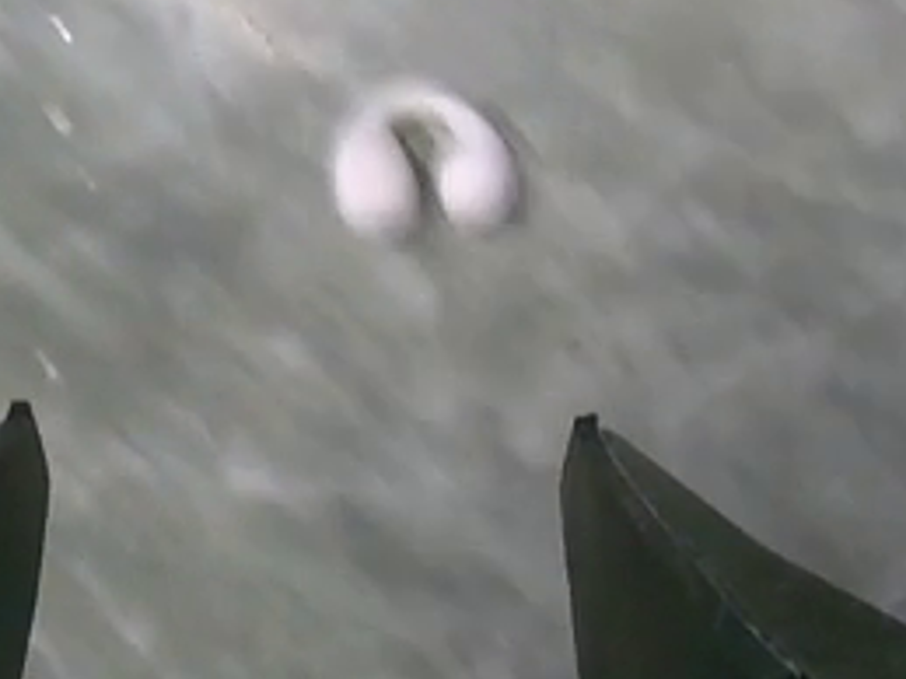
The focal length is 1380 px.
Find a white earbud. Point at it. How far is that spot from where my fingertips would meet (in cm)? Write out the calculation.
Where the fingertips would meet: at (297, 457), depth ≈ 14.9 cm
White earbud: at (473, 162), depth ≈ 20.9 cm
Forward = object depth - fingertip depth = 20.9 - 14.9 = 6.0 cm
Right of the fingertips ≈ 2.5 cm
Down from the fingertips ≈ -3.7 cm
Distance = sqrt(forward^2 + right^2 + down^2) = sqrt(6.0^2 + 2.5^2 + (-3.7)^2) = 7.5 cm
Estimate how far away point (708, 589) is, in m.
0.096
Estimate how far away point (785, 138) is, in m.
0.200
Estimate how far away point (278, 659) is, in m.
0.244
